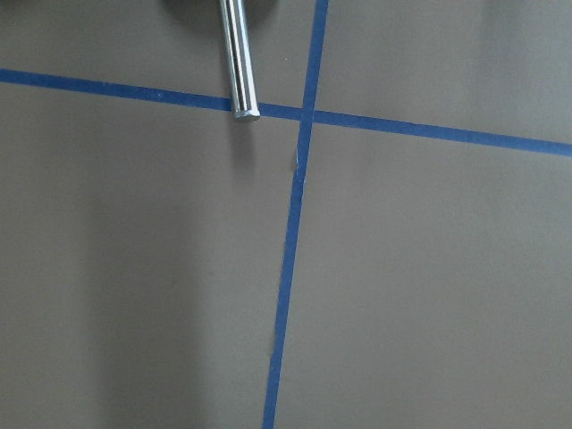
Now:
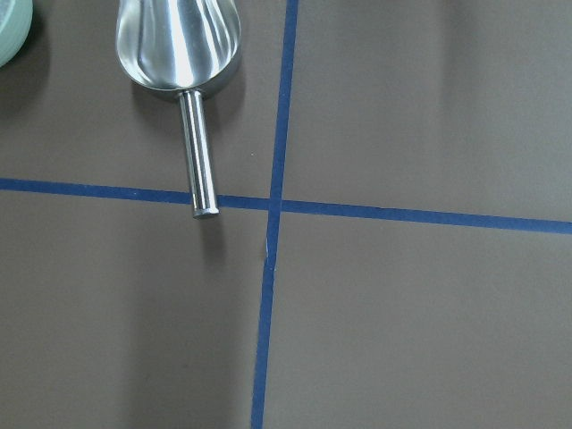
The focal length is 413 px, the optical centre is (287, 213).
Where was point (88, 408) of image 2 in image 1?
[114, 312]
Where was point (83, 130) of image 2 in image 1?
[101, 21]
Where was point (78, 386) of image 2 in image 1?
[102, 291]
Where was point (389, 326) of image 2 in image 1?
[412, 241]
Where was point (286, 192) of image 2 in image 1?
[319, 102]
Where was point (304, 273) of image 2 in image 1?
[333, 187]
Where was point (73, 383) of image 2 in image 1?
[97, 288]
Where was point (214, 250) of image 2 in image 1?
[242, 160]
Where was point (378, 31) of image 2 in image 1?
out of view
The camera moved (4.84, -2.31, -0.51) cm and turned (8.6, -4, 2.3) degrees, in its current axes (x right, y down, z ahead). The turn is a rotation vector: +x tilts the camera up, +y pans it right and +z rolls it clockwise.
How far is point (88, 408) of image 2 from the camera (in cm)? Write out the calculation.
Same point in image 1: (114, 312)
Lens distortion: small
With the camera's turn undone = (114, 312) rotated by (-8.6, 4, -2.3) degrees = (145, 383)
Parallax in x = 145 − 88 = 57 px
Pixels from centre = 145 − 287 = -142 px
Depth = (focal length × move right − pixels from centre × move ahead) / parallax = (413 × 4.84 − (-142) × (-0.51)) / 57 = (1998.92 − 72.42) / 57 = 1926.5 / 57 = 33.8 cm
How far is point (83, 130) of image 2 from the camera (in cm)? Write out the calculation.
Same point in image 1: (101, 21)
Lens distortion: small
With the camera's turn undone = (101, 21) rotated by (-8.6, 4, -2.3) degrees = (138, 102)
Parallax in x = 138 − 83 = 55 px
Pixels from centre = 138 − 287 = -149 px
Depth = (focal length × move right − pixels from centre × move ahead) / parallax = (413 × 4.84 − (-149) × (-0.51)) / 55 = (1998.92 − 75.99) / 55 = 1922.93 / 55 = 35.0 cm
